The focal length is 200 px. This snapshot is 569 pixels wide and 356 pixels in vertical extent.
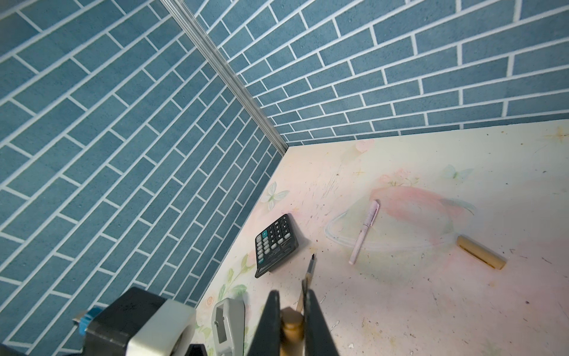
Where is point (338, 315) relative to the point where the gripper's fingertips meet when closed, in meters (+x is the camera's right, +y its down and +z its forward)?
(0.089, 0.166, 0.266)

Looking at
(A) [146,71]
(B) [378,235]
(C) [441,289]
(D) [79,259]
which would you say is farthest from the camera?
(A) [146,71]

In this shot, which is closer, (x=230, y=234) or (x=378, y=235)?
(x=378, y=235)

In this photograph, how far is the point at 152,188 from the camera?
1.734 feet

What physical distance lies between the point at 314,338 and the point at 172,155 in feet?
1.999

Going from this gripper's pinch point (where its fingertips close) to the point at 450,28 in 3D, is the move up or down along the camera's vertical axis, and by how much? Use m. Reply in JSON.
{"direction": "up", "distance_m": 0.291}

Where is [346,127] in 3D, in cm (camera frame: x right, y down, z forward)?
(16.9, -16.4, 59.5)

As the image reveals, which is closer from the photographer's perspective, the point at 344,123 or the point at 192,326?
the point at 192,326

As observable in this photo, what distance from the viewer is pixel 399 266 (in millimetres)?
351

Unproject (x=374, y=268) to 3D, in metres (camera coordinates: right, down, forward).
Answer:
(0.157, 0.143, 0.372)

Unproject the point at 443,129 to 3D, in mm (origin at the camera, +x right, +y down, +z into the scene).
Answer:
(352, -123, 460)

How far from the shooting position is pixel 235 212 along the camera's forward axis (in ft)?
2.326

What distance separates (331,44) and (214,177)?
18.68 inches

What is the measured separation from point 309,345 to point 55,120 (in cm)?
61.1

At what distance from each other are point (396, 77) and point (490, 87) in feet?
0.513

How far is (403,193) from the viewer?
42.3cm

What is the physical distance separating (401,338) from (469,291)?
0.381ft

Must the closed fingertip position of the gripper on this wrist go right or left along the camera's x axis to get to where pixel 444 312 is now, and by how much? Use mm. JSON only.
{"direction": "right", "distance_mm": 224}

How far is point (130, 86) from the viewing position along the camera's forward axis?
483 mm

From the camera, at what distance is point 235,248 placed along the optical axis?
0.626 m

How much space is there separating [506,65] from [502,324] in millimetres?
367

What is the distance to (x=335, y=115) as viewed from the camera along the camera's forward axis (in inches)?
22.80

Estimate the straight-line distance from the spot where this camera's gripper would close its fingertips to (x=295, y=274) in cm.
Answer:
38.7

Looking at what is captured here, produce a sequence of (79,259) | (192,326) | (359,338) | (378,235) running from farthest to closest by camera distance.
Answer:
1. (79,259)
2. (378,235)
3. (359,338)
4. (192,326)

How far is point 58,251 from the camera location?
416 mm

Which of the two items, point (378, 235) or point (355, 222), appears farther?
point (355, 222)

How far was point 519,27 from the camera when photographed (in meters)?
0.290
